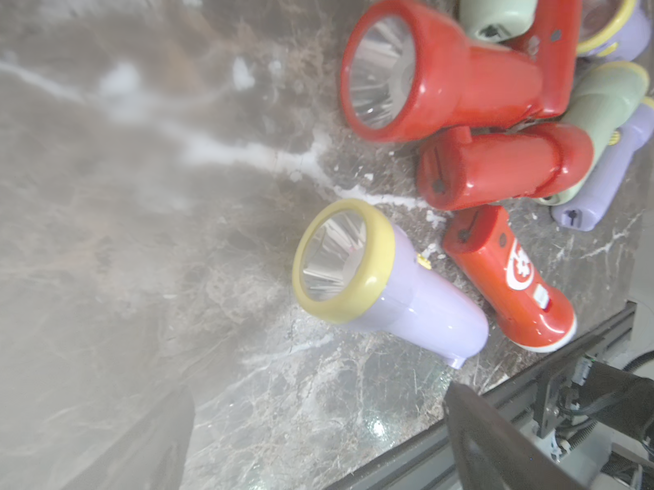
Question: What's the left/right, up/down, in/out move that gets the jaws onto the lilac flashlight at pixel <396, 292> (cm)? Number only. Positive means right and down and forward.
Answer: 2.7, -3.1, 1.6

